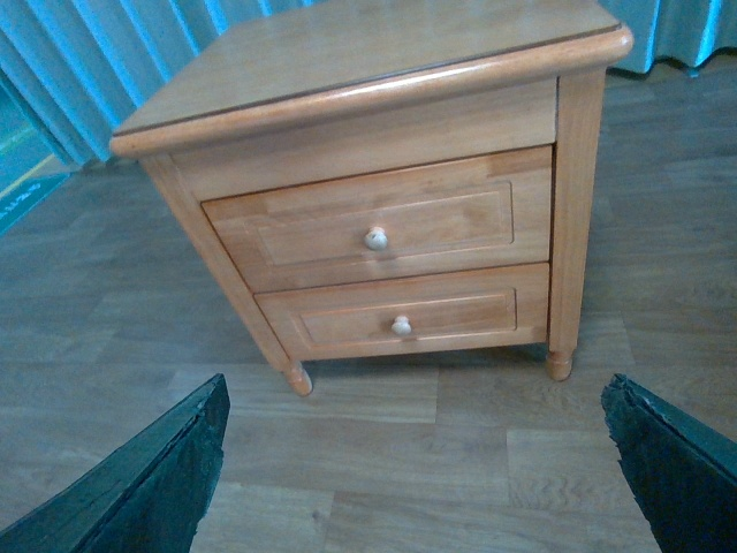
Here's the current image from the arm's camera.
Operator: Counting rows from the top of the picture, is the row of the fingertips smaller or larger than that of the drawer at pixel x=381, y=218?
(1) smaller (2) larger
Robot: 2
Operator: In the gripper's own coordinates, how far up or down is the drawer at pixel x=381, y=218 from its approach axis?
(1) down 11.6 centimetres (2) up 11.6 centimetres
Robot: 1
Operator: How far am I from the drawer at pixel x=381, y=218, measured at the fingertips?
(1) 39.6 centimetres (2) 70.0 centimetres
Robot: 1
